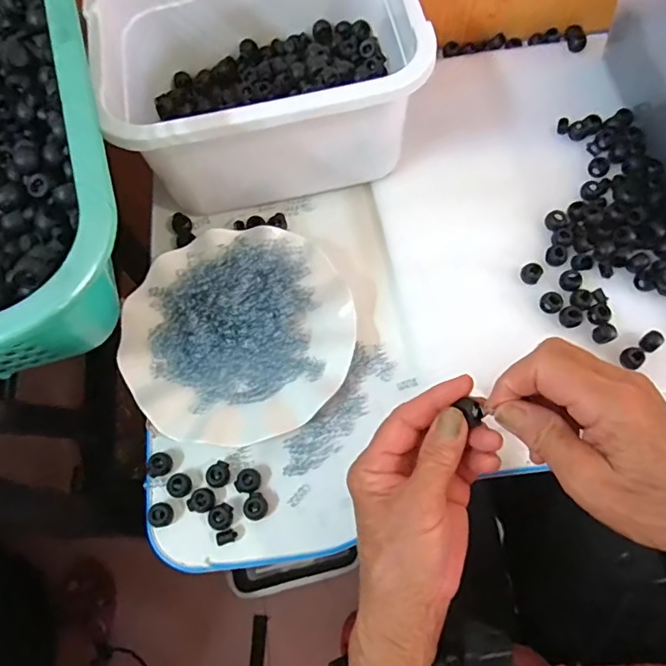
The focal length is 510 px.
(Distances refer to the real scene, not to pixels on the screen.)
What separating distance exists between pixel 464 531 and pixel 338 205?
1.020 feet

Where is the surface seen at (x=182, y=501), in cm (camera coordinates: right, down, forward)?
(-11.3, 12.7, 37.9)

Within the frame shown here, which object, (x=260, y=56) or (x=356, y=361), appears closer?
(x=356, y=361)

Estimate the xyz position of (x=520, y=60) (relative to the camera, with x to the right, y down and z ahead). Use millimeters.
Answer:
(194, -279, 540)

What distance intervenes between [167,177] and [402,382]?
0.26 meters

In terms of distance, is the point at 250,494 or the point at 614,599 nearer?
the point at 250,494

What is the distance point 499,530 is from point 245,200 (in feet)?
1.34

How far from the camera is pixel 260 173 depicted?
44.7 cm

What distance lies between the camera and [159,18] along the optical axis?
18.81 inches

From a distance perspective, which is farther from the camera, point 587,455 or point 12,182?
point 12,182

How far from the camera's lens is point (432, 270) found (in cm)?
45.1

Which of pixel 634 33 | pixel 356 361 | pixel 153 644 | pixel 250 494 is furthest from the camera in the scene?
pixel 153 644

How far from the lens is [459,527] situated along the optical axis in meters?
0.31

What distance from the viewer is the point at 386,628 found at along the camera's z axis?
0.27m

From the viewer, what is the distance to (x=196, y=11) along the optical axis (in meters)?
0.48

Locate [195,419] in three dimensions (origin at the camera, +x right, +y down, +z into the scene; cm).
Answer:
(-10.4, 6.6, 38.8)

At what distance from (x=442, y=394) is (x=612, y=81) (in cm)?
41.9

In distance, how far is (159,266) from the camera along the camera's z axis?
436 mm

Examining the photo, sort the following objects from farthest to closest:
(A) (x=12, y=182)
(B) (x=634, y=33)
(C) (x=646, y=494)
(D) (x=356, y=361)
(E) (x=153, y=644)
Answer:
(E) (x=153, y=644)
(B) (x=634, y=33)
(D) (x=356, y=361)
(A) (x=12, y=182)
(C) (x=646, y=494)

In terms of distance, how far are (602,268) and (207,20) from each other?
0.42 m

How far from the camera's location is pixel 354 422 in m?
0.40

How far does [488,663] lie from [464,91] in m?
0.51

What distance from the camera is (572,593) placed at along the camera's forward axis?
1.565 feet
